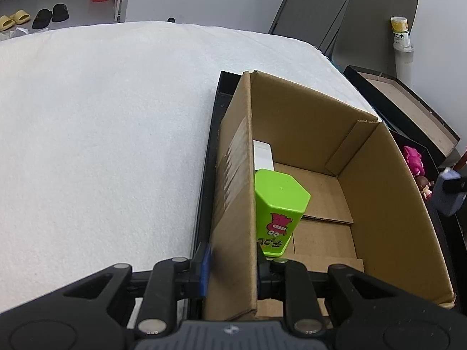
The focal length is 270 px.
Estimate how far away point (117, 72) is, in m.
0.322
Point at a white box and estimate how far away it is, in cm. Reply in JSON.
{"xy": [262, 158], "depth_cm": 25.4}
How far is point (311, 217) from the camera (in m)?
0.252
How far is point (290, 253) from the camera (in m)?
0.219
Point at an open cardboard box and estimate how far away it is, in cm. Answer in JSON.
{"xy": [233, 197], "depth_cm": 14.8}
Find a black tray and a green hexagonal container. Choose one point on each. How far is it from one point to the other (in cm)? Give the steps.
Black tray: pixel (207, 169), depth ≈ 22.7 cm
Green hexagonal container: pixel (277, 211), depth ≈ 18.0 cm
Difference in the image plane ≈ 6.1 cm
Depth difference = 22.7 − 18.0 = 4.7 cm
Distance = √(difference in the image plane² + depth difference²) = √(6.1² + 4.7²) = 7.7 cm
